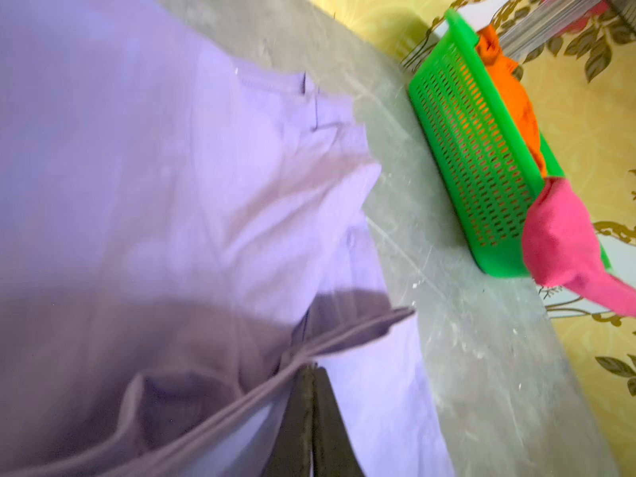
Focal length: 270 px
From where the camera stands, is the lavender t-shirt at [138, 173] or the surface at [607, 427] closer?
The lavender t-shirt at [138, 173], I think.
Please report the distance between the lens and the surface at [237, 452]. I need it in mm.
The surface at [237, 452] sits about 109 mm away.
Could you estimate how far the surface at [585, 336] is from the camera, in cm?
Depth: 49.2 cm.
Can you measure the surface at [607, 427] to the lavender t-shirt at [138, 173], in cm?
Straight line: 72.6 cm.
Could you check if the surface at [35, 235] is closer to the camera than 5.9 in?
Yes.
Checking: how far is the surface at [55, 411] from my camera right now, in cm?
About 8.7 cm from the camera.
